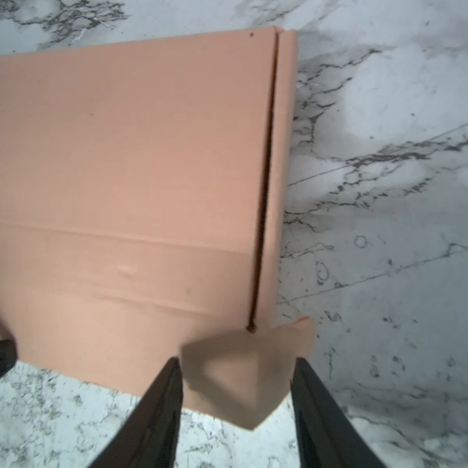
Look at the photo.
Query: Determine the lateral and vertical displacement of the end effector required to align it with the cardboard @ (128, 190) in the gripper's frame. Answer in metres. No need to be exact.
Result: left by 0.04 metres, up by 0.05 metres
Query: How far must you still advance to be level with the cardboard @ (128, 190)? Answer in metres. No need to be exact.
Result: around 0.04 metres
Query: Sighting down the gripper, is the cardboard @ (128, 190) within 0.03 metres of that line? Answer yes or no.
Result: no
